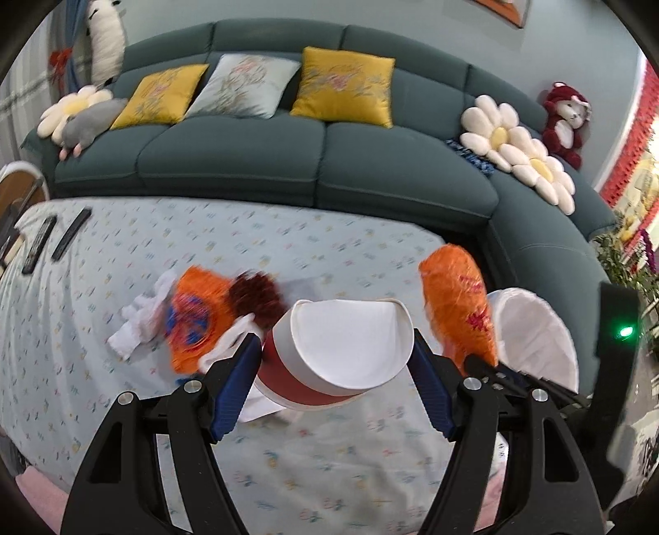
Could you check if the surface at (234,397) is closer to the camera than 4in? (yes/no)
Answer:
yes
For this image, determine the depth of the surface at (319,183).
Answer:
30.9in
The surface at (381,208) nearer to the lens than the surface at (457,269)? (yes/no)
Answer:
no
